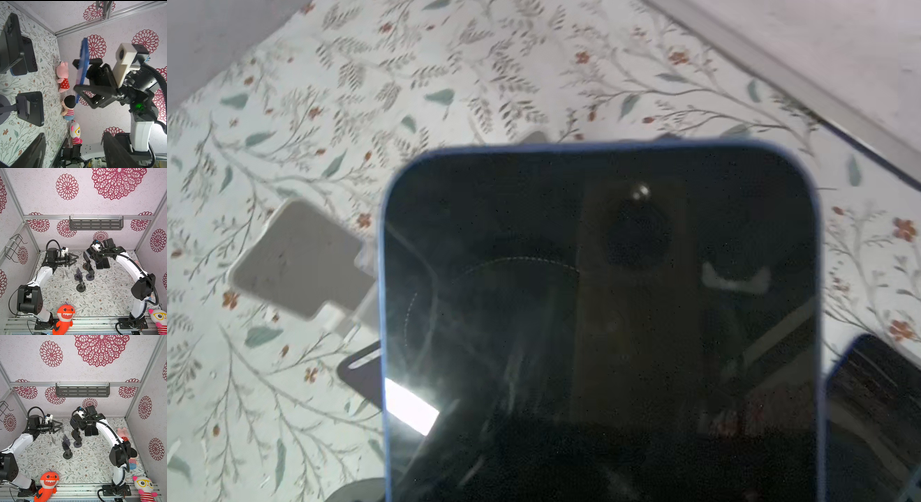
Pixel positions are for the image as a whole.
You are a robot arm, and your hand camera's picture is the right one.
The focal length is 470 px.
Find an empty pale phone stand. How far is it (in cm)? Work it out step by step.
Pixel: (295, 261)
Opposite edges: (297, 314), (337, 222)
Size in pixels = √((337 - 297)² + (314 - 222)²) = 100 px
Real size ≈ 6.5 cm
Depth = focal length × real size / size in pixels = 470 × 6.5 / 100 = 30.6 cm
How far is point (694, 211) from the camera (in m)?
0.07
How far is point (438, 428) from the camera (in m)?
0.08
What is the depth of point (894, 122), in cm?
40.6
